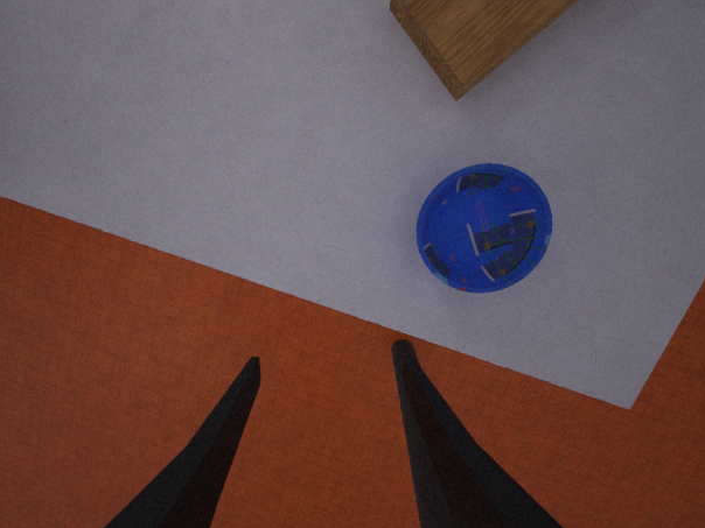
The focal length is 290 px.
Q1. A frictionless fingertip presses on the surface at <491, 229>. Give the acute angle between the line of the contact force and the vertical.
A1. 0 degrees.

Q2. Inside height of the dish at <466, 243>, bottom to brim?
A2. 1.5 inches.

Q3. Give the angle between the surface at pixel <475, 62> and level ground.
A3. 0 degrees.

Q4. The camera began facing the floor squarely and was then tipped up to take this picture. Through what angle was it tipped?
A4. 9 degrees.

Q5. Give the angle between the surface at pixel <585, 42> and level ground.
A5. 0 degrees.

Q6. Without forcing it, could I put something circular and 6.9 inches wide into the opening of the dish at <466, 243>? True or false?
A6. False.

